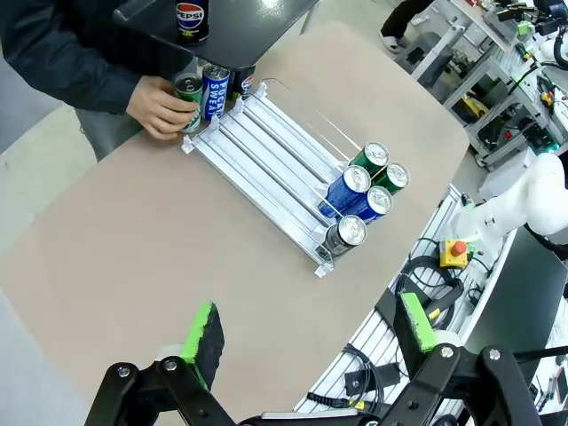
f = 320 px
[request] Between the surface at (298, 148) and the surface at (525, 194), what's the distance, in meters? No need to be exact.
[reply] 0.61
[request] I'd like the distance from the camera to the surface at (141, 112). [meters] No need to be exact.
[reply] 0.52
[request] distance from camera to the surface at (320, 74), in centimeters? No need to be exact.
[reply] 80
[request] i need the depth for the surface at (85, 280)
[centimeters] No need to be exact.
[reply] 49
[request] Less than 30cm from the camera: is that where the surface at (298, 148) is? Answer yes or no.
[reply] no
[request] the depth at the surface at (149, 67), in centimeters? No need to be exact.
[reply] 59
